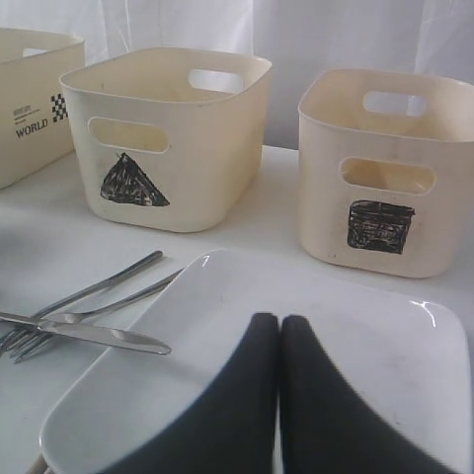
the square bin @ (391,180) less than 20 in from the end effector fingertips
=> Yes
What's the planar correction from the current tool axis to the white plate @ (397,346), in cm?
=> The gripper should go 9.2 cm to the right and 14.7 cm down.
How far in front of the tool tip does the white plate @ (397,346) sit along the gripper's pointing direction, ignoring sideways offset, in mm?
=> 209 mm forward.
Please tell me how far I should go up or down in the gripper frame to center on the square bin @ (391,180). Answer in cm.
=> The up/down move of the end effector in its own frame that lines it up with the square bin @ (391,180) is 7.5 cm down.
